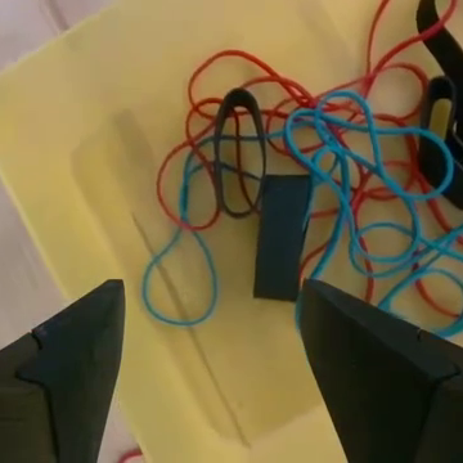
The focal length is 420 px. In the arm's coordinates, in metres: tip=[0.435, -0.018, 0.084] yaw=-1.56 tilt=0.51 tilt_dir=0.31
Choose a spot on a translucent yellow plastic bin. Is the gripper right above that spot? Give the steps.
Translucent yellow plastic bin: pixel (81, 111)
Going straight down, the gripper lands at: (235, 294)
Offset right in the image ≈ -0.078 m
Offset up in the image ≈ 0.093 m
Image right, in the arm's axes = (cos(yaw), sin(yaw)) = (cos(-1.56), sin(-1.56)) = (0.011, -1.000)
Image up, in the arm's axes = (-sin(yaw), cos(yaw)) = (1.000, 0.011)
Move = offset right * image right + offset up * image up = -0.078 * (0.011, -1.000) + 0.093 * (1.000, 0.011) = (0.092, 0.079) m
Target = tip + move = (0.435, -0.018) + (0.092, 0.079) = (0.527, 0.061) m
Distance to move = sqrt(0.092^2 + 0.079^2) = 0.121 m
Lined up (within 0.02 m)? 0.121 >= 0.02, so no
